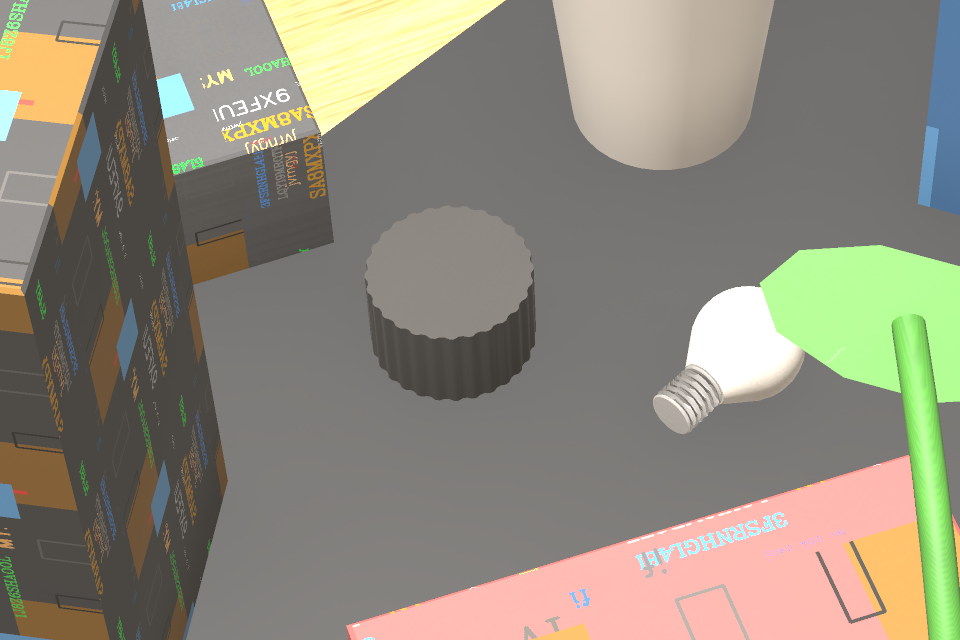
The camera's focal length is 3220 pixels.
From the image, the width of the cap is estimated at 40 millimetres.
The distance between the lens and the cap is 759 millimetres.
